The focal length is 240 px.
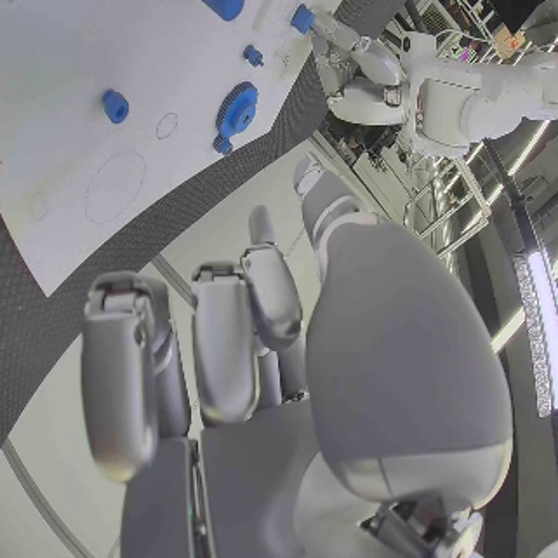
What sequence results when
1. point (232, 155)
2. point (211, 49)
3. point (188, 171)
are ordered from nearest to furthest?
point (211, 49) < point (188, 171) < point (232, 155)

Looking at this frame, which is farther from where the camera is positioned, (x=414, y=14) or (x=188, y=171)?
(x=414, y=14)

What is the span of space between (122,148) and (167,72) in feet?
0.196

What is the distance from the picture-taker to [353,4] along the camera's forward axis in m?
0.265

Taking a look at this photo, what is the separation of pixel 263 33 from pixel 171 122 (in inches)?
4.42

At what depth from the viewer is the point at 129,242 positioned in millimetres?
265

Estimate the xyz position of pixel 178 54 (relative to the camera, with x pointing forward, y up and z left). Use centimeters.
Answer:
(13.6, 12.9, 8.1)

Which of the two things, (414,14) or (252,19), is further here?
(414,14)

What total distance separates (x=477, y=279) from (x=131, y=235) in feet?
8.134

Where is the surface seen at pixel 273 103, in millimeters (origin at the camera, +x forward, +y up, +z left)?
(346, 231, 16)

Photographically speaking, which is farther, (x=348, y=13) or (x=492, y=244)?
(x=492, y=244)

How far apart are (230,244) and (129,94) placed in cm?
114.8

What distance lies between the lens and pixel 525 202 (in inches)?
15.45

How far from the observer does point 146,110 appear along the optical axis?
0.501 ft

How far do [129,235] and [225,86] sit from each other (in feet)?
0.578

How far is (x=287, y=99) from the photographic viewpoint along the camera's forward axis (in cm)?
38.4

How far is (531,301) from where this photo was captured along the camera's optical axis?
1.169ft

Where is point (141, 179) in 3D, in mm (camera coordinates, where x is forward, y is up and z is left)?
(208, 76, 140)

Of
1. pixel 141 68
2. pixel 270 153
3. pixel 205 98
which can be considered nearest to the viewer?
pixel 141 68

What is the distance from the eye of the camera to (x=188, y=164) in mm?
267

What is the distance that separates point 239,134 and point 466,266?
2373mm

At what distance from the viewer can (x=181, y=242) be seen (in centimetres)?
114.4

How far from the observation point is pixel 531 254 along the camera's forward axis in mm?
371
